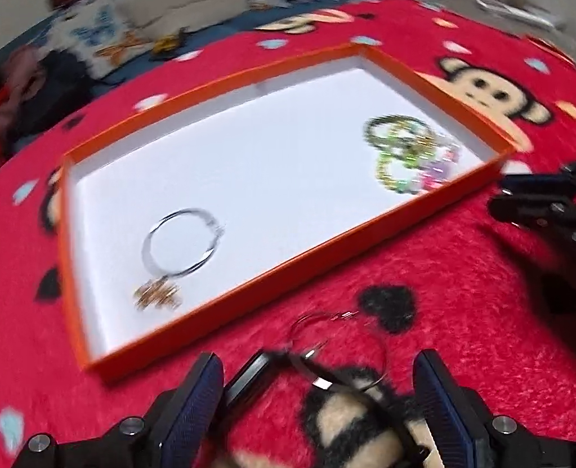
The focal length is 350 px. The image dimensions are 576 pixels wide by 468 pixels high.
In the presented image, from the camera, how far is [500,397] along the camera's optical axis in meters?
0.133

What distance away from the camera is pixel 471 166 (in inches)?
9.06

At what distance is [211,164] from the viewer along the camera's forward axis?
0.818ft

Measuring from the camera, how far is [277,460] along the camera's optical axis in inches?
5.23

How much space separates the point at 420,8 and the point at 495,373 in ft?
1.822

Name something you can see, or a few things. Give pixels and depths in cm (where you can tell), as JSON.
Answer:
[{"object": "orange tray", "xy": [293, 272], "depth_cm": 16.8}, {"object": "hoop earring", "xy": [339, 343]}, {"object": "small gold charm", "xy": [155, 292], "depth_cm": 19.1}, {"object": "thin silver bangle", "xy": [183, 241]}, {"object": "black band", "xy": [316, 441]}]

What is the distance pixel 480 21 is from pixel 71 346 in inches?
26.22

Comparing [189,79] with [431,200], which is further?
[189,79]

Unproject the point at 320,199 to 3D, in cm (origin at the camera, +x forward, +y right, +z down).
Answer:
(22.0, 2.1, -2.2)

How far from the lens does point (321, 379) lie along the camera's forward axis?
0.143m

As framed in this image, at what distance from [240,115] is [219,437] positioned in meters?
0.243

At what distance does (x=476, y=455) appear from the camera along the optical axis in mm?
58

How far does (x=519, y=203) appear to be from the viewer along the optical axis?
16.6 centimetres

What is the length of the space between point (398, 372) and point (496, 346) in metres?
0.057

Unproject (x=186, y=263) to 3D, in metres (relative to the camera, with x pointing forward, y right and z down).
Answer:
(0.200, -0.061, 0.017)

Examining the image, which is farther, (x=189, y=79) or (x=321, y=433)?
(x=189, y=79)

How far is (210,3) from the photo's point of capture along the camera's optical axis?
4.586 ft

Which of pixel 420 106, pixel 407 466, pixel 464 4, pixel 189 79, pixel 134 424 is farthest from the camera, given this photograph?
pixel 464 4
